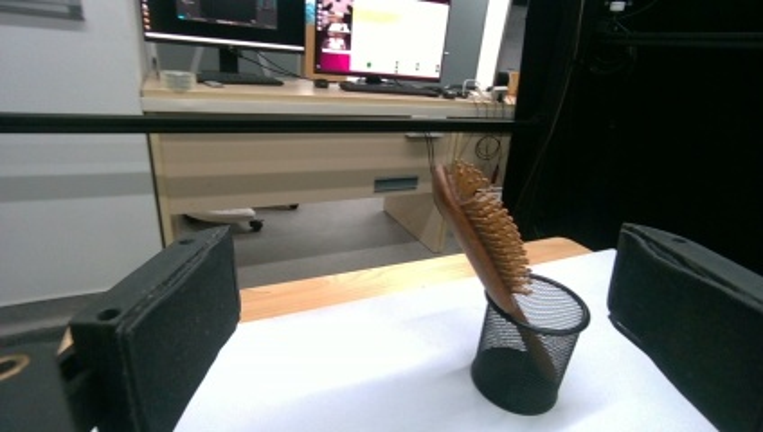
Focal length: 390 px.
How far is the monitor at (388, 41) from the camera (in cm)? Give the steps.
Physical span ≈ 60.1 cm
Edges: (315, 41), (443, 41)
Span in the image = 443 - 315 = 128 px
Distance = focal length * physical span / span in the image = 390 * 60.1 / 128 = 183.1 cm
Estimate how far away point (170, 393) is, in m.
0.07
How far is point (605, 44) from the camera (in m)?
1.36
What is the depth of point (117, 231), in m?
1.27
